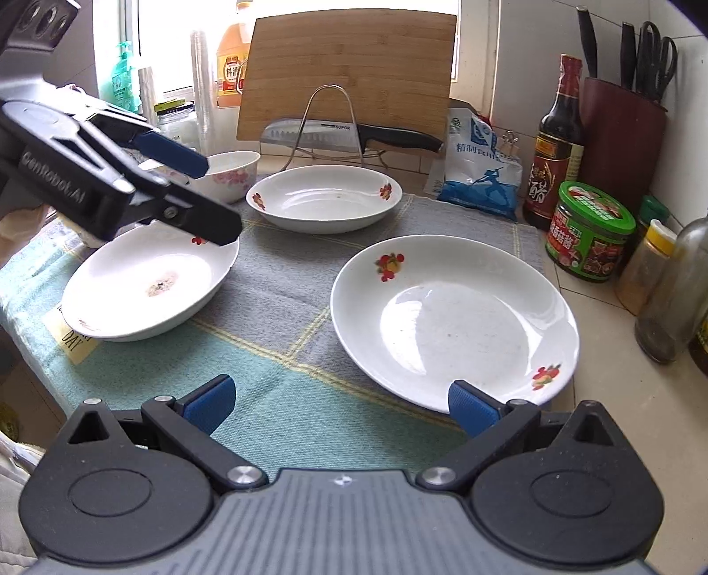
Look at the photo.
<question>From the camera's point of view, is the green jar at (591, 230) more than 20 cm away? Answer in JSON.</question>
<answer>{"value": true}</answer>
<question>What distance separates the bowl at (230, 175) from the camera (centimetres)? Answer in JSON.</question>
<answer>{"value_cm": 37.9}</answer>
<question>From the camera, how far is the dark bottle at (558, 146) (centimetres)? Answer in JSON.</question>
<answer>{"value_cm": 31.0}</answer>
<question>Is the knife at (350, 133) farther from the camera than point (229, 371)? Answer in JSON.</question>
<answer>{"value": true}</answer>
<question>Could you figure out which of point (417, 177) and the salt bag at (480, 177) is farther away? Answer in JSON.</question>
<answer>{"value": "point (417, 177)"}</answer>
